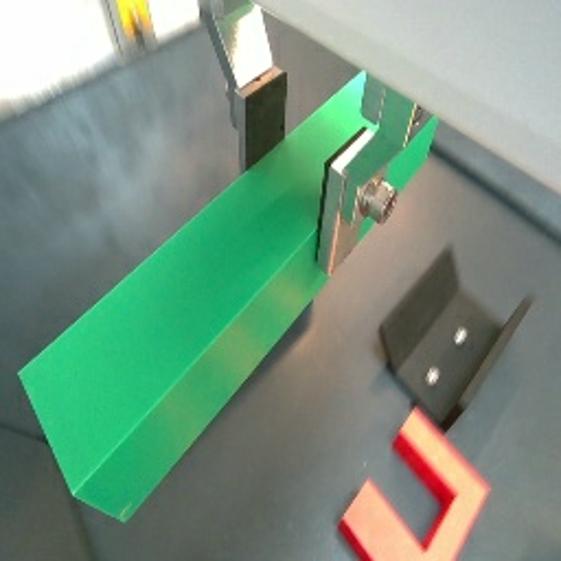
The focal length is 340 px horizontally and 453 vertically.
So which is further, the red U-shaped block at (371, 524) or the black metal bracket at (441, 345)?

the black metal bracket

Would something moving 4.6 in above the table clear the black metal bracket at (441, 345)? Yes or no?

yes

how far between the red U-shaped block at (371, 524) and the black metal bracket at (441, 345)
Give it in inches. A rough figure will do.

6 in

